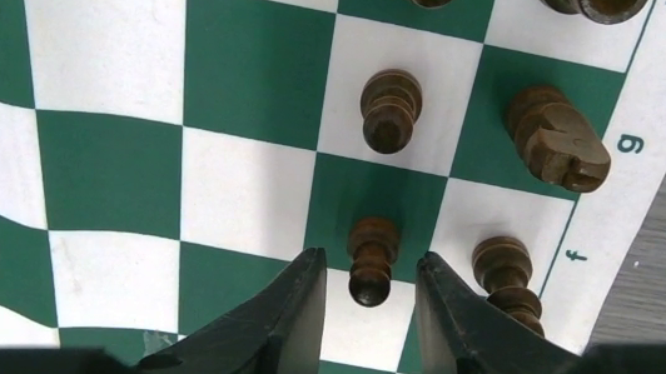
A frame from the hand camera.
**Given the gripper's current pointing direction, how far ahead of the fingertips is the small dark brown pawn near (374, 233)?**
0.6 cm.

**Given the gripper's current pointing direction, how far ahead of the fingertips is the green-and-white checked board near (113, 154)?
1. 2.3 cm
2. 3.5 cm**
1

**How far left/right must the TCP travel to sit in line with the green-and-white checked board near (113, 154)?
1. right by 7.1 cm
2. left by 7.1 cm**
2

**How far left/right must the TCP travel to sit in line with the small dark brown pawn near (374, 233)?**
Right by 0.2 cm.

